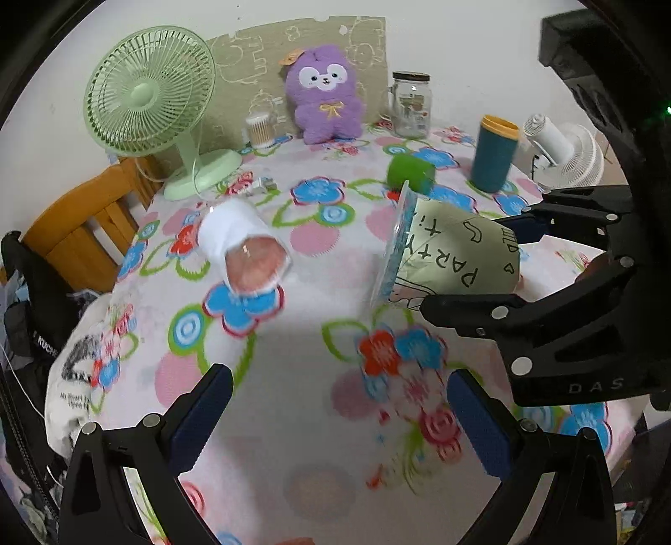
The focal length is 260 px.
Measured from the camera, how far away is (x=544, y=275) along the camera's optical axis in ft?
0.701

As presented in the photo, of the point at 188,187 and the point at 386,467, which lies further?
the point at 188,187

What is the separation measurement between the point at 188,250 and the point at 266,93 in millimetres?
388

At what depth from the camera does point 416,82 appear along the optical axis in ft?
1.102

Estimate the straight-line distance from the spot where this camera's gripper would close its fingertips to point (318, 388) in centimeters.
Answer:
5.9

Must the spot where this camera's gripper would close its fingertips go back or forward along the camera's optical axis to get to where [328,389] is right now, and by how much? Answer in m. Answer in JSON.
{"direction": "forward", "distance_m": 0.046}

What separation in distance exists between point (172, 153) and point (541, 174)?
0.981 m

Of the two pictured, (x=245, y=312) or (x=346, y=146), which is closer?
(x=245, y=312)

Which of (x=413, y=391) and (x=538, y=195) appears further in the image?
(x=538, y=195)

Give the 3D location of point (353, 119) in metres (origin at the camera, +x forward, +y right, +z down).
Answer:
(0.415, 0.030, -0.333)

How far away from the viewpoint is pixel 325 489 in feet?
0.435

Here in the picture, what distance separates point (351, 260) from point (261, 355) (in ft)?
0.397

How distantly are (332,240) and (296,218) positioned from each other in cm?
6.3

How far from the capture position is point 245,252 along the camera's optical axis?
0.640 feet

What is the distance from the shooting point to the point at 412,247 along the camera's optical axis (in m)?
0.124

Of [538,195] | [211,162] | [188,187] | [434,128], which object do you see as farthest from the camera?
[434,128]

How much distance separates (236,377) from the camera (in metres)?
0.186

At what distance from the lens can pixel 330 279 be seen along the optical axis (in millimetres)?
235

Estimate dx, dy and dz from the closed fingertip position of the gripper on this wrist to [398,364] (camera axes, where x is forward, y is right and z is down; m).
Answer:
(0.052, 0.045, 0.018)

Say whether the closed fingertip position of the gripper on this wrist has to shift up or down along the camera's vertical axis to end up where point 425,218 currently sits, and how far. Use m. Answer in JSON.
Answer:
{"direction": "up", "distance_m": 0.072}

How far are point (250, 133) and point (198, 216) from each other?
0.799 ft

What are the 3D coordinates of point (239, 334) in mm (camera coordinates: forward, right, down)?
(209, -85, 36)

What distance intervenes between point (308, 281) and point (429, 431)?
163 mm

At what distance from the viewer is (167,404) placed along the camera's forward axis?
17.1 centimetres

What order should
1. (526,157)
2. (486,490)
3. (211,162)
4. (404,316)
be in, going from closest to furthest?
(486,490) < (404,316) < (211,162) < (526,157)

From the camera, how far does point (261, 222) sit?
0.213 meters

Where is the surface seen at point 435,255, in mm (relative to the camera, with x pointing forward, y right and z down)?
(123, 49, -19)
